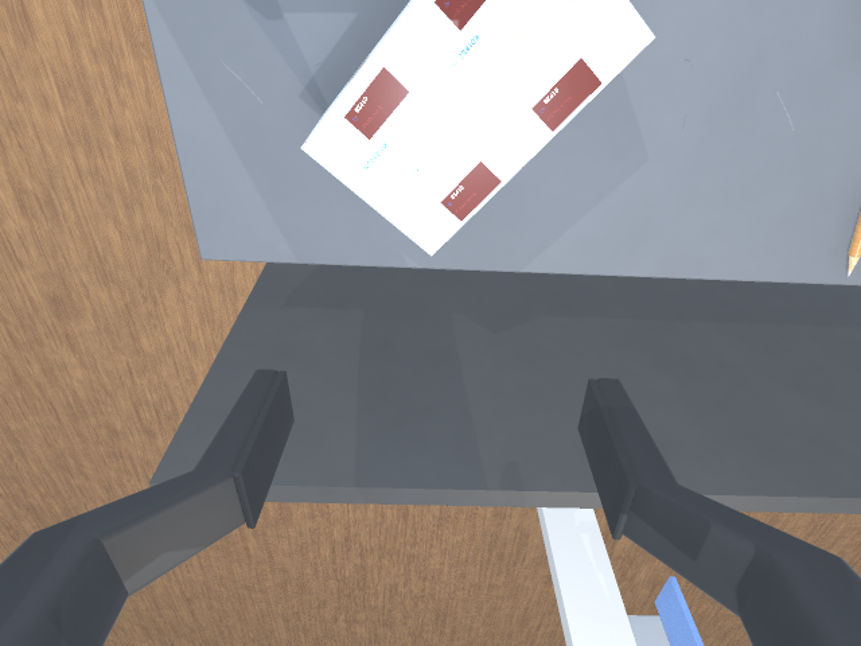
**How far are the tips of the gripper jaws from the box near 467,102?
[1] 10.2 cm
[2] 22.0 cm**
[2] 22.0 cm

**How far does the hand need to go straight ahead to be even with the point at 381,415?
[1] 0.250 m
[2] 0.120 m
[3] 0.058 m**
[1] 0.250 m

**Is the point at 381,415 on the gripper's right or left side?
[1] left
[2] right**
[1] left

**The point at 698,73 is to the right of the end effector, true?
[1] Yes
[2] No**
[1] Yes

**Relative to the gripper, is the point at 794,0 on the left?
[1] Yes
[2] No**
[2] No

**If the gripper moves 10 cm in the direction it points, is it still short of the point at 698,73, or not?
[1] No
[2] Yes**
[2] Yes

